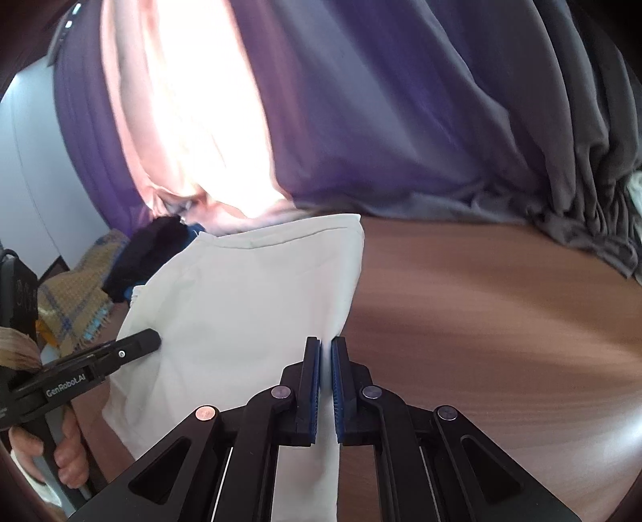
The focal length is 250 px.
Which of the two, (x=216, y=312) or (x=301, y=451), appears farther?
(x=216, y=312)

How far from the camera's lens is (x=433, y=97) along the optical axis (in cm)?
30.2

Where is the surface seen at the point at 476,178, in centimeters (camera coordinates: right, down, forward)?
(28.7, -17.7, 37.6)

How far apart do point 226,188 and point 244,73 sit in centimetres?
26.4

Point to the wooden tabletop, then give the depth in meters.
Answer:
(481, 301), 0.254 meters

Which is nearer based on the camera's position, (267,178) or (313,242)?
(313,242)

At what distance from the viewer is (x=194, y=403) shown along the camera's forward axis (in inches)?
5.15

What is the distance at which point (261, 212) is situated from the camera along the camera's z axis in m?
0.554

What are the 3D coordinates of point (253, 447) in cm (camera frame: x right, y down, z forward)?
(-1.7, 4.3, 4.9)

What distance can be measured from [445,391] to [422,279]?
15.8 cm

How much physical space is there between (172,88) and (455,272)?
0.656 metres

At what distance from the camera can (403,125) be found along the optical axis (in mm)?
328

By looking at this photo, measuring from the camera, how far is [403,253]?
365mm

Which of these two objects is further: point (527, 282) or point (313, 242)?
point (527, 282)

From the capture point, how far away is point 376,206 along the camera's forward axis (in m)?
0.462

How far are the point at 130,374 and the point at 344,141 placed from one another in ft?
1.340

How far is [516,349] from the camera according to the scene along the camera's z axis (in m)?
0.193

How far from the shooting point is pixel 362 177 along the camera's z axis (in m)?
0.425
